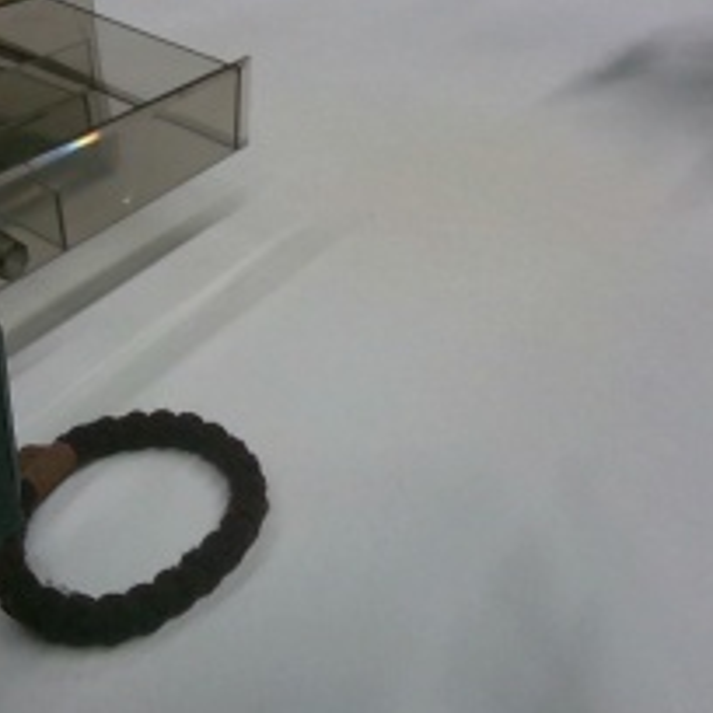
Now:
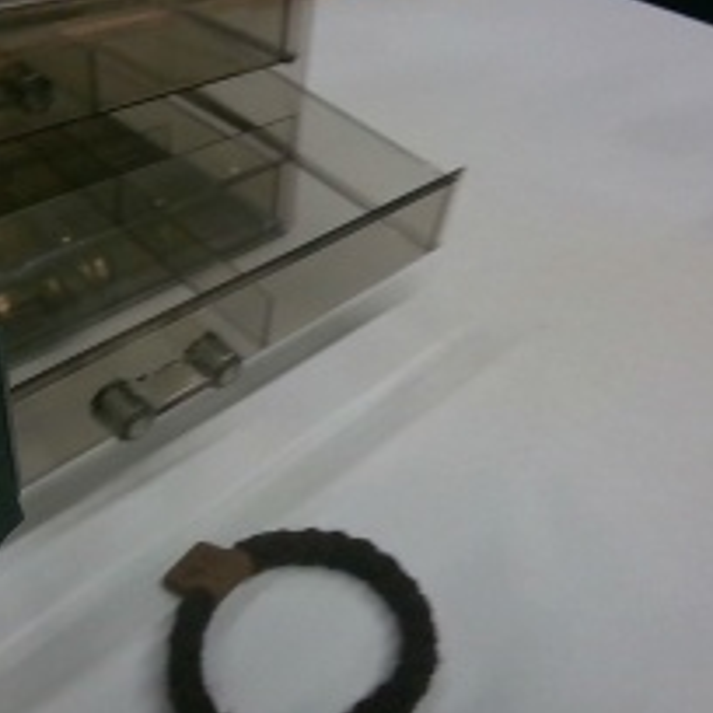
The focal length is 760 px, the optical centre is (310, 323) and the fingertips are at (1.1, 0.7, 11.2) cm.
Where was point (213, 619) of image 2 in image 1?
[38, 512]
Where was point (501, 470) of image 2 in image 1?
[331, 338]
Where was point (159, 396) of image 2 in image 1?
out of view
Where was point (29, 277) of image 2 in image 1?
out of view
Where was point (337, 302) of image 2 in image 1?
[141, 204]
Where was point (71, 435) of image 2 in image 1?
out of view
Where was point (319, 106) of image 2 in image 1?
[109, 26]
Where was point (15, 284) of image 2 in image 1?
out of view
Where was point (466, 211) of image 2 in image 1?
[271, 109]
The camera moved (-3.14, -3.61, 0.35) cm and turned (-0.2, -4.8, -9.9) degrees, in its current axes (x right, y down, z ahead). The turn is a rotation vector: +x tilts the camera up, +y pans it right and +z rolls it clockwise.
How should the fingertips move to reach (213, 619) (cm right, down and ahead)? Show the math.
Match in image 1: (38, 512)
Lens distortion: small
Corrected for the turn = (38, 512) rotated by (0.2, 4.8, 9.9) degrees = (81, 461)
Disparity in y = 461 - 619 = -158 px
Pixels from centre = 461 - 323 = 138 px
Depth = (focal length * move down - pixels from centre * move ahead) / disparity = (760 * (-3.61) - 138 * 0.35) / (-158) = (-2743.6 - 48.3) / (-158) = -2791.9 / (-158) = 17.7 cm
Right of the camera = (x - centre x) * depth / focal length = (213 - 310) * 17.7 / 760 = -2.3 cm
Down from the camera = (y - centre y) * depth / focal length = (619 - 323) * 17.7 / 760 = 6.9 cm
From the fingertips = (right, down, depth) - fingertips = (-2.3, 6.9, 17.7) - (1.1, 0.7, 11.2) = (-3.4, 6.2, 6.5) cm
Between the fingers? no
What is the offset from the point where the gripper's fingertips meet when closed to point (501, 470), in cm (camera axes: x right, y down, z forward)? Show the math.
Match in image 1: (331, 338)
Lens distortion: small
Corrected for the turn = (331, 338) rotated by (0.2, 4.8, 9.9) degrees = (392, 344)
Disparity in y = 344 - 470 = -126 px
Pixels from centre = 344 - 323 = 21 px
Depth = (focal length * move down - pixels from centre * move ahead) / disparity = (760 * (-3.61) - 21 * 0.35) / (-126) = (-2743.6 - 7.35) / (-126) = -2750.95 / (-126) = 21.8 cm
Right of the camera = (x - centre x) * depth / focal length = (501 - 310) * 21.8 / 760 = 5.5 cm
Down from the camera = (y - centre y) * depth / focal length = (470 - 323) * 21.8 / 760 = 4.2 cm
From the fingertips = (right, down, depth) - fingertips = (5.5, 4.2, 21.8) - (1.1, 0.7, 11.2) = (4.4, 3.5, 10.6) cm
Between the fingers? no
